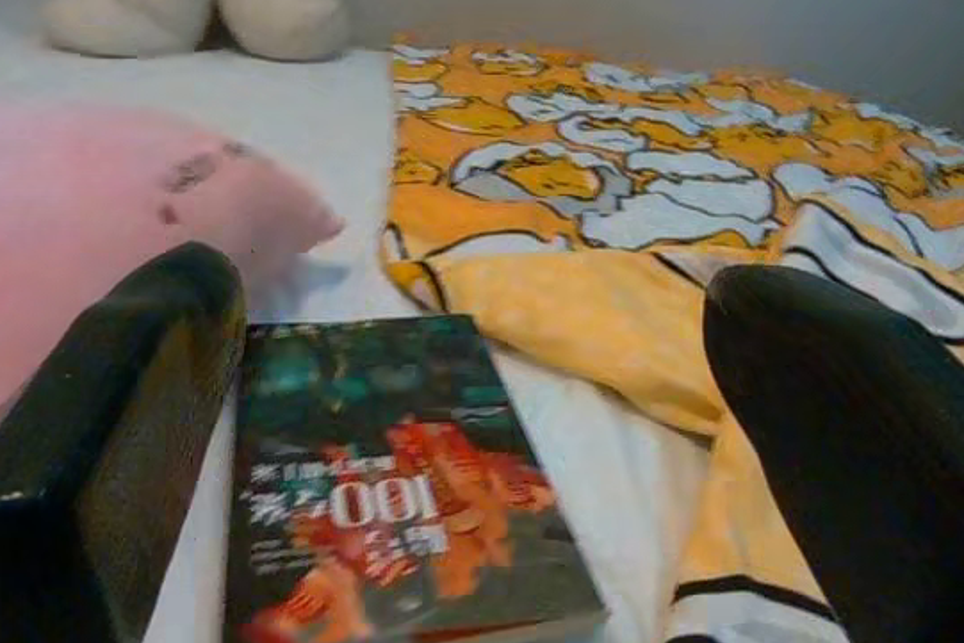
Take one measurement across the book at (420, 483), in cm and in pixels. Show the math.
True size ≈ 13.9 cm
Edges: (234, 489), (545, 479)
Size in the image = √((545 − 234)² + (489 − 479)²) = 311 px
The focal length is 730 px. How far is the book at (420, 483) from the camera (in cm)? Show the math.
Depth = focal length × true size / size in the image = 730 × 13.9 / 311 = 32.6 cm
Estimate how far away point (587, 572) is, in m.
0.288
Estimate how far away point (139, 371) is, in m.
0.069
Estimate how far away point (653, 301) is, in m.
0.454
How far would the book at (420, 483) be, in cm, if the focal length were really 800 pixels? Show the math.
Depth = focal length × true size / size in the image = 800 × 13.9 / 311 = 35.8 cm
